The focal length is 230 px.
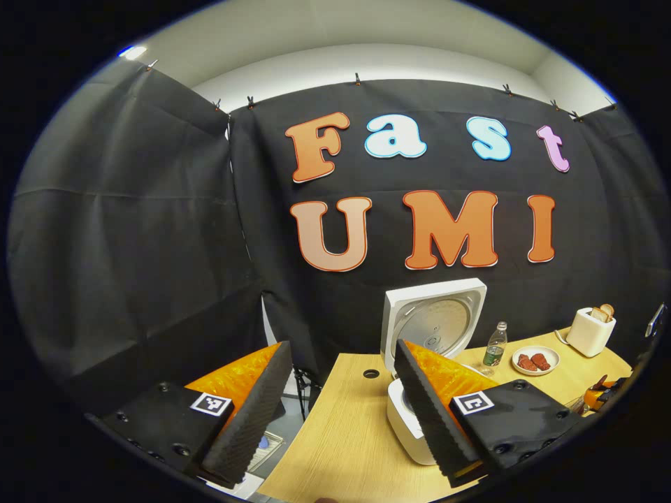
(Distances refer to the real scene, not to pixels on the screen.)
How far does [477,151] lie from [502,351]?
2.512 feet

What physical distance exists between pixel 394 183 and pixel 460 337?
56.9cm

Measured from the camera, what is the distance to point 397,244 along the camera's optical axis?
2.414 ft

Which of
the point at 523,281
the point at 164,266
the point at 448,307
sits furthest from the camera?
the point at 523,281

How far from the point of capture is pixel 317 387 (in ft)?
3.505

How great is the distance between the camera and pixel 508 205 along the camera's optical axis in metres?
0.615

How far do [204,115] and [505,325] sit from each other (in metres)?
1.373

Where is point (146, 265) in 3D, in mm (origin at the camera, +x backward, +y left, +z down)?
(-404, 467, 39)

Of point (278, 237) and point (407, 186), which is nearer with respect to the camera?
point (407, 186)

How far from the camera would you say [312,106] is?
0.728m

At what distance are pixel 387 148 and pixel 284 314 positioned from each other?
0.874 meters

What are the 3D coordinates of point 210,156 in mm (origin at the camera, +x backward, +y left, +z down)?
(-710, 494, -426)

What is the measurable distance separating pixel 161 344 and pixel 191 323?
126 millimetres

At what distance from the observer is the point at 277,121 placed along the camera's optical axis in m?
0.769

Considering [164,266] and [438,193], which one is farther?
[438,193]

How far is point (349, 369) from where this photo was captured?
0.712m

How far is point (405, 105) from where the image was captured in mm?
648

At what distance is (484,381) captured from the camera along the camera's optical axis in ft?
0.244

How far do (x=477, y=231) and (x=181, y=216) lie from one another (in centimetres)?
95.9

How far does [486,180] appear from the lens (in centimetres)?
62.3

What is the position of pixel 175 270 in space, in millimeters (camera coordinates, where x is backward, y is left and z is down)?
(-494, 438, 56)

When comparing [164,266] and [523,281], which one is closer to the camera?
[164,266]

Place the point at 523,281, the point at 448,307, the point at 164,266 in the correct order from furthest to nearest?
the point at 523,281 → the point at 164,266 → the point at 448,307
